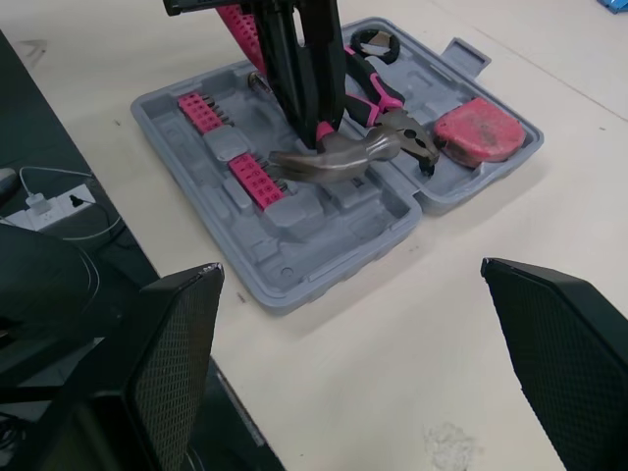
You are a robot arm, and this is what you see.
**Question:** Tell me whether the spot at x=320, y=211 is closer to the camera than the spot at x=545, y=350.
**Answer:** No

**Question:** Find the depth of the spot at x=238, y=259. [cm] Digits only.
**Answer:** 22.8

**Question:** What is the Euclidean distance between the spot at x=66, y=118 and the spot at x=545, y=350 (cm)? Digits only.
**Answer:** 35.1

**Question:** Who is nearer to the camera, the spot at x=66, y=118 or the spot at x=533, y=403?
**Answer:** spot at x=533, y=403

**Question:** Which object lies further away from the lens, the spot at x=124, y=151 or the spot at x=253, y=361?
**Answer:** spot at x=124, y=151

